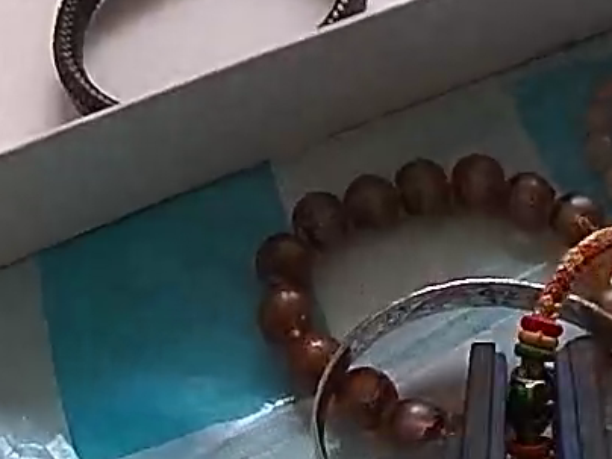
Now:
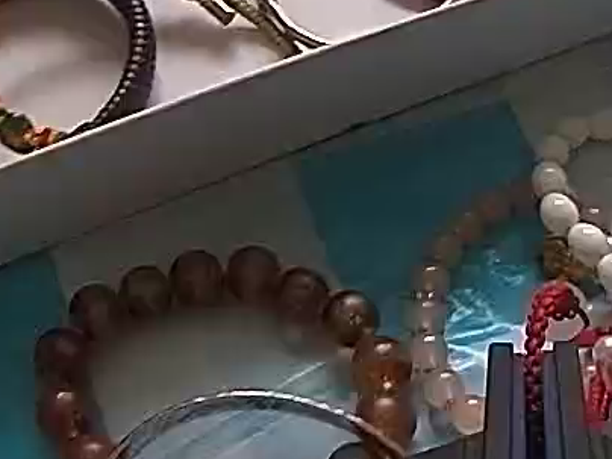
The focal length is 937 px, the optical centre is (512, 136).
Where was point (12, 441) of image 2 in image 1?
[229, 345]
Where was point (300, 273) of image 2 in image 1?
[526, 177]
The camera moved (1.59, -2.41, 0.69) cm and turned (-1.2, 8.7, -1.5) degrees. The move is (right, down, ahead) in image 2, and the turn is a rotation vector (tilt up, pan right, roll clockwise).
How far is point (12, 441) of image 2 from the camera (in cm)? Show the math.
Same point in image 1: (229, 345)
Lens distortion: too large to triangulate
Depth by eye ≈ 15.6 cm
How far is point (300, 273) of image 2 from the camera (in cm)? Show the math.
Same point in image 1: (526, 177)
Lens distortion: small
Without the rotation = (526, 177) rotated by (1.2, -8.7, 1.5) degrees = (382, 156)
Parallax in y = 156 - 273 = -117 px
Pixels from centre = 156 - 136 = 20 px
Depth = (focal length · move down - pixels from centre · move ahead) / parallax = (937 · (-2.41) - 20 · 0.69) / (-117) = (-2258.17 - 13.8) / (-117) = -2271.97 / (-117) = 19.4 cm
